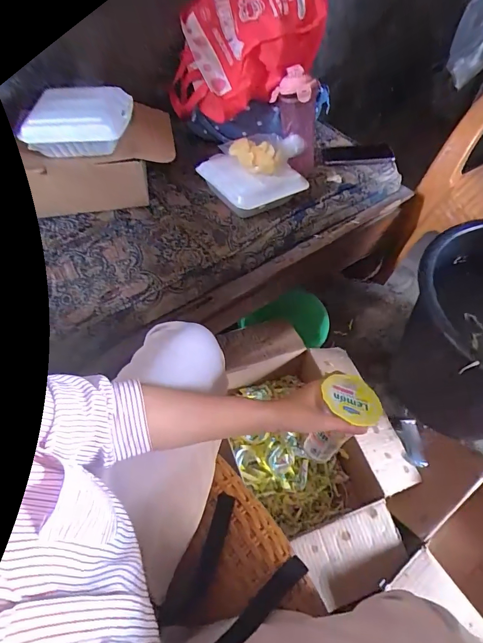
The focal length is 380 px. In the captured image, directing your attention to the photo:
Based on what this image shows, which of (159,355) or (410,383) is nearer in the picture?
(159,355)

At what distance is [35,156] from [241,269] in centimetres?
43.6

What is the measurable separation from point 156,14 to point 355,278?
0.84 m

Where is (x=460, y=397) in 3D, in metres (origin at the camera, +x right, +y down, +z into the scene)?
(0.496, 0.172, 0.853)

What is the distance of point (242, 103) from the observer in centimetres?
80.7

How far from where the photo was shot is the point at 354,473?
0.81 m

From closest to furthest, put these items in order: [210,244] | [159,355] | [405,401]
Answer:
[159,355], [210,244], [405,401]

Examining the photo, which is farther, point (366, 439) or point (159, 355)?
point (366, 439)

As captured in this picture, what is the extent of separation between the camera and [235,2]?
2.642 ft

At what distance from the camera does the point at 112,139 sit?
26.16 inches

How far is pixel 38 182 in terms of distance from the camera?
71.4cm

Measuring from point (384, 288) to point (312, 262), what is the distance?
38.6 cm

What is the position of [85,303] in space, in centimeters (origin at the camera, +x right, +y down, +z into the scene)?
(-26.8, -3.1, 64.8)

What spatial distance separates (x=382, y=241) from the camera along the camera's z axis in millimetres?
1085

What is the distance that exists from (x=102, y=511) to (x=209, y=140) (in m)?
0.90

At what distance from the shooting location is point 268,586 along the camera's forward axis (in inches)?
16.95

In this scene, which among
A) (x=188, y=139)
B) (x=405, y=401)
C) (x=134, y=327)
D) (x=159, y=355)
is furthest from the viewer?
(x=188, y=139)

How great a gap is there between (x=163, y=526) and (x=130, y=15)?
110.2 centimetres

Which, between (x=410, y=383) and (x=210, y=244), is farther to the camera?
(x=410, y=383)

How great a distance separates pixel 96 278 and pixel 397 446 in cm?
68.3

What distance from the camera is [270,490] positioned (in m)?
0.76

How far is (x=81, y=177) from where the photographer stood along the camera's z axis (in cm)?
72.8

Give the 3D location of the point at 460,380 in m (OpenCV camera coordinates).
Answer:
(0.496, 0.133, 0.853)
